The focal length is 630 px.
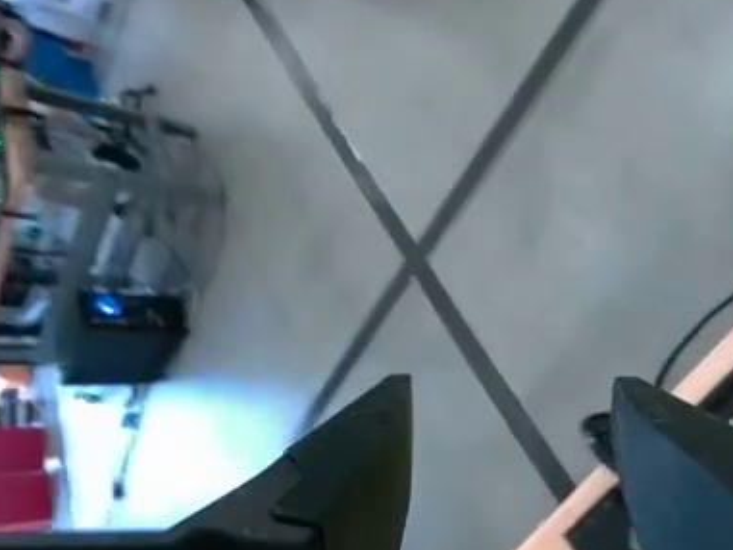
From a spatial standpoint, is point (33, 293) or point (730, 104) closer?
point (730, 104)

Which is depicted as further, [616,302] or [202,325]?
[202,325]

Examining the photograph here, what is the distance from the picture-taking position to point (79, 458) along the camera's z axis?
14.512 ft

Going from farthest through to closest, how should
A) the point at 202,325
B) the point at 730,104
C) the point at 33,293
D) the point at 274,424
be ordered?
1. the point at 33,293
2. the point at 202,325
3. the point at 274,424
4. the point at 730,104

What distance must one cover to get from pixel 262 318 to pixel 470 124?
1.32 metres

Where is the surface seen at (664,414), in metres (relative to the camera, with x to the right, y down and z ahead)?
(0.042, 0.020, 0.083)

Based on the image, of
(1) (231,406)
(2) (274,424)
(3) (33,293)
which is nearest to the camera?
(2) (274,424)

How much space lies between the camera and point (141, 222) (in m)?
3.52

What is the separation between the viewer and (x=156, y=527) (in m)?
3.45

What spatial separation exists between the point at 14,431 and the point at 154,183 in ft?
7.73

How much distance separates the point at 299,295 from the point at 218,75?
140.4cm

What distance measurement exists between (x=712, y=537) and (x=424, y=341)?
1824 mm

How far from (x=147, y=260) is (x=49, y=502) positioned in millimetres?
1795

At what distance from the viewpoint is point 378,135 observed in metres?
2.17

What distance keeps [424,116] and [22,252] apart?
8.052 ft

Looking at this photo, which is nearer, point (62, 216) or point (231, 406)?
point (231, 406)

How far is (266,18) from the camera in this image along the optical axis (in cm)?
292.7

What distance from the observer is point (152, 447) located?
3.61 meters

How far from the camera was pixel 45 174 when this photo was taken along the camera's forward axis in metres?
2.82

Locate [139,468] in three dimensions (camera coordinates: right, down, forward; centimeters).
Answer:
(-128.0, 110.9, 374.2)

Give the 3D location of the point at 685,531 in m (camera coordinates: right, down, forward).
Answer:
(0.041, 0.033, 0.073)

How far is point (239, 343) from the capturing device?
2.87 metres

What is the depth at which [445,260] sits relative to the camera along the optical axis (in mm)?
1841
